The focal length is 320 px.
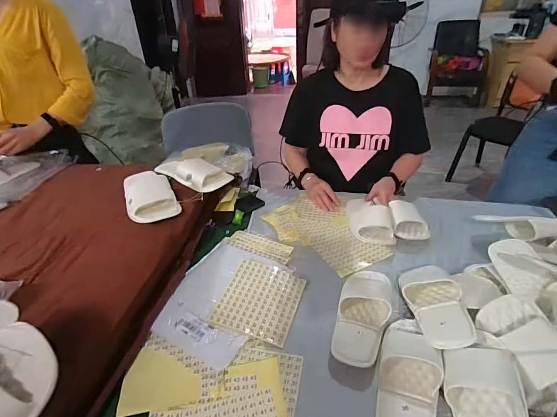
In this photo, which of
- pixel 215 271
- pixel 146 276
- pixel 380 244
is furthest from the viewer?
pixel 380 244

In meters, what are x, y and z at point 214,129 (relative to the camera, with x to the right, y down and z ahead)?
(-0.346, -0.425, 1.722)

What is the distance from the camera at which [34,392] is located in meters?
0.37

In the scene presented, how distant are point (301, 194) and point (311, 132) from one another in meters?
0.29

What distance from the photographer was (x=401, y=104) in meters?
1.13

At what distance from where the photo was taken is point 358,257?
78.9cm

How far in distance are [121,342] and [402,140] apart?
1052 millimetres

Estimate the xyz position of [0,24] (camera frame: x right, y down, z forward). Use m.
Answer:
(-0.801, -0.531, 0.920)

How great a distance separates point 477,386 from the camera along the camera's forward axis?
477 mm

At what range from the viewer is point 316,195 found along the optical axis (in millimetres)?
1007

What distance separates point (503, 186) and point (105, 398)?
4.707 feet

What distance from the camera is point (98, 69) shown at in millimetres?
2244

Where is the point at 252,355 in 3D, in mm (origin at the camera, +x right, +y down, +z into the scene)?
(-46, 264, 573)

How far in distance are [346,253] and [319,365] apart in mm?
310

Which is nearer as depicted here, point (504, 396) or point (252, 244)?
point (504, 396)

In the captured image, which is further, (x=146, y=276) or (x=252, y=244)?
(x=252, y=244)

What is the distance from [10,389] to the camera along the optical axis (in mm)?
362

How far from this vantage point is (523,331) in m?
0.52

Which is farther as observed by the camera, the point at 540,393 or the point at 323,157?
the point at 323,157

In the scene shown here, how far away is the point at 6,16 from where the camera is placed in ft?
3.00

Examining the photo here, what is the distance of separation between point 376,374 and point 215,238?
543mm

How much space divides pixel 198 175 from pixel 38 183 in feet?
1.66

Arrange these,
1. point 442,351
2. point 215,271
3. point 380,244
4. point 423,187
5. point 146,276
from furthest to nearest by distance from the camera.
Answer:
point 423,187
point 380,244
point 215,271
point 146,276
point 442,351
